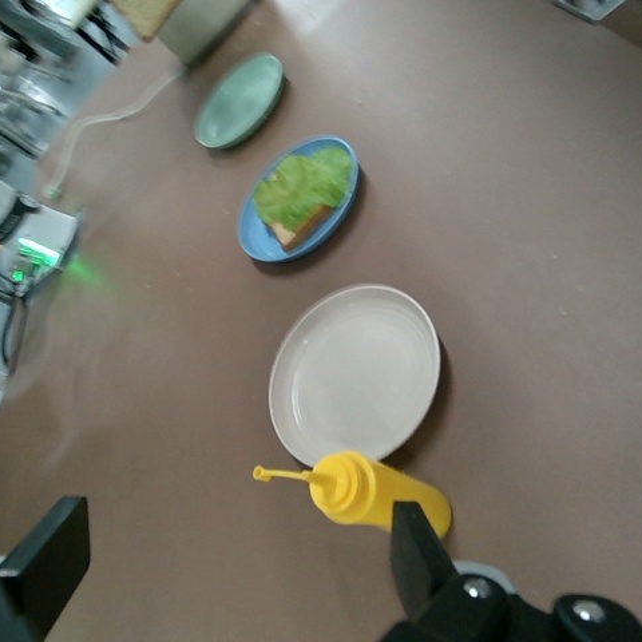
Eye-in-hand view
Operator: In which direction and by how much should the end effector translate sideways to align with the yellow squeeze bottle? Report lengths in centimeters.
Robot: right: 5.9 centimetres
